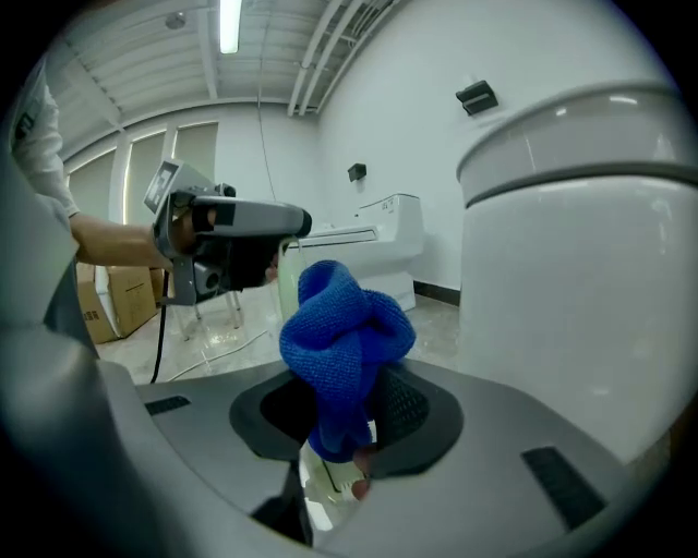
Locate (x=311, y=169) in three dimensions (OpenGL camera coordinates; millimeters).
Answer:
(-562, 1571, -2103)

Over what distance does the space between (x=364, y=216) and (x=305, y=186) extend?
1653mm

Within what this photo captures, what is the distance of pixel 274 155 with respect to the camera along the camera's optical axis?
6.139ft

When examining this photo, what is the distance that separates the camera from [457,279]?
2.654 feet

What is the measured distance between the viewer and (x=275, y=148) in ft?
6.087

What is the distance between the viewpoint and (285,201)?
6.776 feet

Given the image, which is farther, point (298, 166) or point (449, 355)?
point (298, 166)

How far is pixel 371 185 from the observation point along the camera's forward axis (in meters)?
1.304

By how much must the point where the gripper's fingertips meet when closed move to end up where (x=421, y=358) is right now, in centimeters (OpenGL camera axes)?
(25.1, -22.3, -39.9)

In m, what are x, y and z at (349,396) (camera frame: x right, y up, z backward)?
(0.000, -0.053, -0.064)

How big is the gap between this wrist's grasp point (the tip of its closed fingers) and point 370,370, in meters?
0.033

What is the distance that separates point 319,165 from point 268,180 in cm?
75.9

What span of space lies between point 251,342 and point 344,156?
6.238 ft

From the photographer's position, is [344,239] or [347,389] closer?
[347,389]

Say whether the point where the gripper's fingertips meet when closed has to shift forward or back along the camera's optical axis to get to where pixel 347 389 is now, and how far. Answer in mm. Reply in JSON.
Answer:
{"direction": "back", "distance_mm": 43}

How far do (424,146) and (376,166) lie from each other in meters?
0.481

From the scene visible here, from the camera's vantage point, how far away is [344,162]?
1.591 m

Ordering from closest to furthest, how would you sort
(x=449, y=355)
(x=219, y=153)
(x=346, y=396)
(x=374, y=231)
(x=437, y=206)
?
(x=346, y=396), (x=449, y=355), (x=374, y=231), (x=437, y=206), (x=219, y=153)

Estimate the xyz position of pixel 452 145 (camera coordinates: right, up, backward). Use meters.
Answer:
(0.530, 0.688, -0.636)

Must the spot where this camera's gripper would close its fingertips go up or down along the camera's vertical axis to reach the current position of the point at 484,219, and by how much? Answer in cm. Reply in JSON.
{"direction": "up", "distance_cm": 9.7}

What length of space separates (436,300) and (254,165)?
263.9 cm

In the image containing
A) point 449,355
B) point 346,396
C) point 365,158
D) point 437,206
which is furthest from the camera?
point 365,158

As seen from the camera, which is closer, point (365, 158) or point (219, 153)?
point (365, 158)

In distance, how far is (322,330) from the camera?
69 millimetres

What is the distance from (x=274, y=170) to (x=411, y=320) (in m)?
2.455

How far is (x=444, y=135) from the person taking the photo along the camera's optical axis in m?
0.649

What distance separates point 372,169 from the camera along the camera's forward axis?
123.9cm
